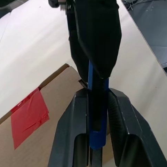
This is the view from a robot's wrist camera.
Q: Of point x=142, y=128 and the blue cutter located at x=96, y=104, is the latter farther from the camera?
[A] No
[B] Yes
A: [B] Yes
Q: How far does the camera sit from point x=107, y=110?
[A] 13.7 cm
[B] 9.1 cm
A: [B] 9.1 cm
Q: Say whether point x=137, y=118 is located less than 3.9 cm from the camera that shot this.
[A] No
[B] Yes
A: [A] No
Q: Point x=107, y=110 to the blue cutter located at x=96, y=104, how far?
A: 0.9 cm
